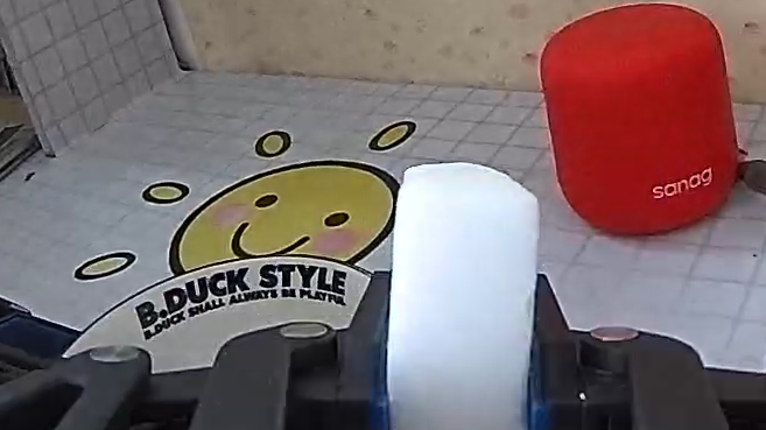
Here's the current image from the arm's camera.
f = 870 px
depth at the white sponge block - 10.0 cm
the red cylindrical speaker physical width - 7.4 cm
